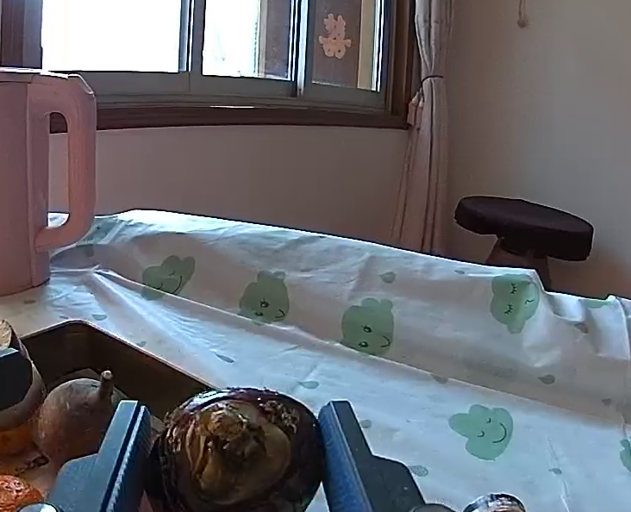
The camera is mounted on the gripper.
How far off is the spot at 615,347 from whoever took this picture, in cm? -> 36.8 cm
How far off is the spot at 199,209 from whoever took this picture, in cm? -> 156.7 cm
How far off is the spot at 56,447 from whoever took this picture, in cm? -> 22.1 cm
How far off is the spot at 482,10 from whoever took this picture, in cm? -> 235.1 cm
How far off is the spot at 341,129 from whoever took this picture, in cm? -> 202.8 cm
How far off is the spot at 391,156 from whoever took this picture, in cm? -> 234.8 cm
